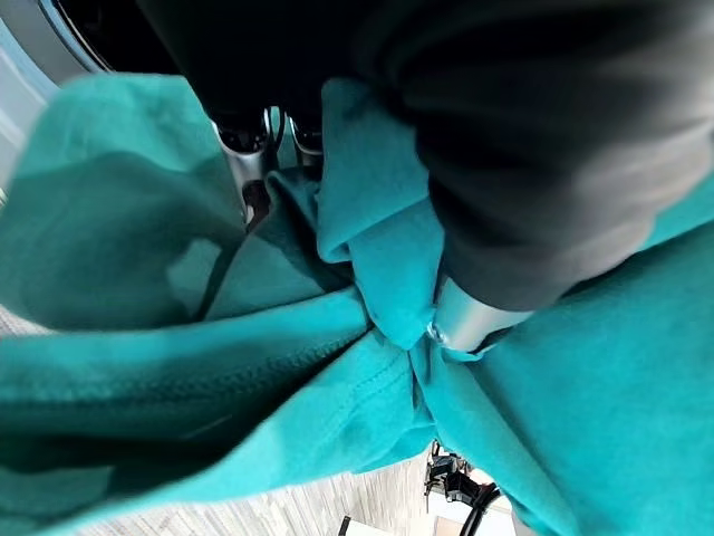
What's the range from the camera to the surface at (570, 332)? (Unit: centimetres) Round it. 9 cm
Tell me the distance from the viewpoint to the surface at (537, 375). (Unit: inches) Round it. 4 in
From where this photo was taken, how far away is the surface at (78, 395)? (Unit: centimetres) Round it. 8 cm
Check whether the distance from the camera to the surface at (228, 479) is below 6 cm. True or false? false
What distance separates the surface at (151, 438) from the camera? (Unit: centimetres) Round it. 9 cm
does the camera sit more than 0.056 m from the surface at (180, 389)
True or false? true
